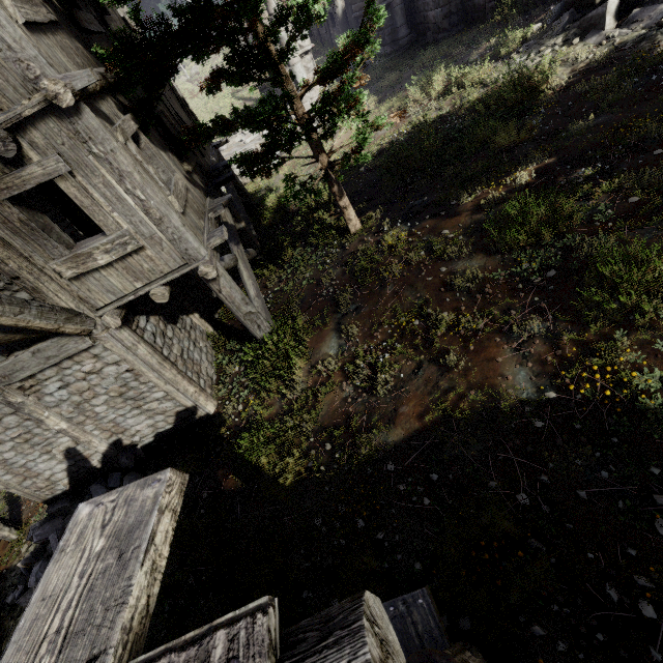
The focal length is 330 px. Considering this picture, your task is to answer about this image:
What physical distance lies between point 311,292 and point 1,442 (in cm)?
758

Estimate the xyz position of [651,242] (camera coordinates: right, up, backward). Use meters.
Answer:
(4.39, 1.22, -4.55)

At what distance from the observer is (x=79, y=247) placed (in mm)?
5410

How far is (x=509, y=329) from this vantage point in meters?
4.96

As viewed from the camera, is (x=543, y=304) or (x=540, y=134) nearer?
(x=543, y=304)

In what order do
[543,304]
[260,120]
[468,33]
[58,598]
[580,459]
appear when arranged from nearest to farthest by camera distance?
[58,598] → [580,459] → [543,304] → [260,120] → [468,33]

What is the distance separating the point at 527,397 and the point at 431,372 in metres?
1.37

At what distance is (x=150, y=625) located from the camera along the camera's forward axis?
520 centimetres

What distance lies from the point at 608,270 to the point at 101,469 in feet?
36.4

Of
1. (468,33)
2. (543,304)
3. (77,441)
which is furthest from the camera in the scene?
(468,33)

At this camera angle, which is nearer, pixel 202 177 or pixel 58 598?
pixel 58 598

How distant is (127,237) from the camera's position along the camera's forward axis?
5344 millimetres

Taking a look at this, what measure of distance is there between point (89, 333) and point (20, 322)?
3.77ft

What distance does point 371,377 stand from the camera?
5.91 m

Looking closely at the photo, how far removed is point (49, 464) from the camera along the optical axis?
7.85 m

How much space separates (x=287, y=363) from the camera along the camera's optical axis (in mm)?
7066

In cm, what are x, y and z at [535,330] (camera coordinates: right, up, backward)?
(284, 1, -462)

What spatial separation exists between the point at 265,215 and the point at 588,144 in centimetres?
984

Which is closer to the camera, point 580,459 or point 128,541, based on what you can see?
point 128,541

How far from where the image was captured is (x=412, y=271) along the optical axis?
6.78 m

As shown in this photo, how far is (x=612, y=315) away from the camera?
4.16m

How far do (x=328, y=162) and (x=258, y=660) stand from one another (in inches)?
332

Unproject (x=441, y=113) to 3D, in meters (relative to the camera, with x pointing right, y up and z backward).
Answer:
(3.49, 6.90, -10.49)
